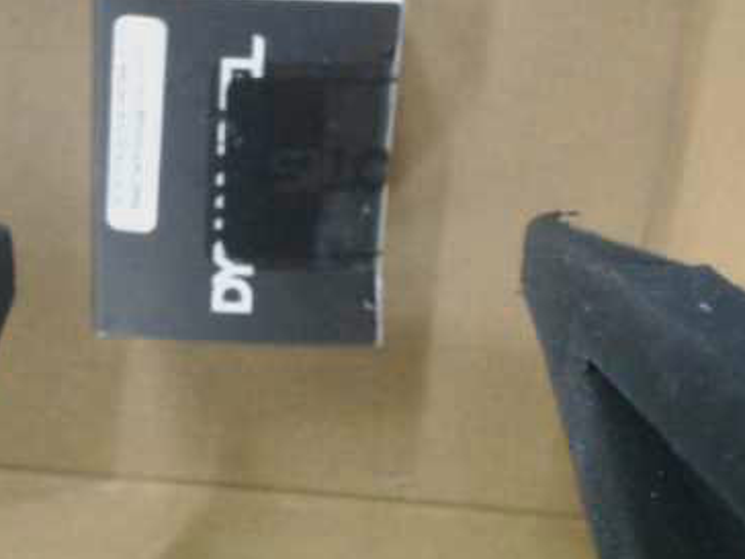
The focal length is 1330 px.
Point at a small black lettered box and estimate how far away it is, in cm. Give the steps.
Position in the image: (248, 56)
Opposite edges: (95, 136), (390, 147)
Size in pixels = √((390 - 95)² + (147 - 136)²) = 295 px
Actual size ≈ 4.6 cm
Distance = focal length × actual size / size in pixels = 1330 × 4.6 / 295 = 20.7 cm
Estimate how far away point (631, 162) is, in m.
0.262
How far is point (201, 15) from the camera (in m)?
0.202
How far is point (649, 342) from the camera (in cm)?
11.4
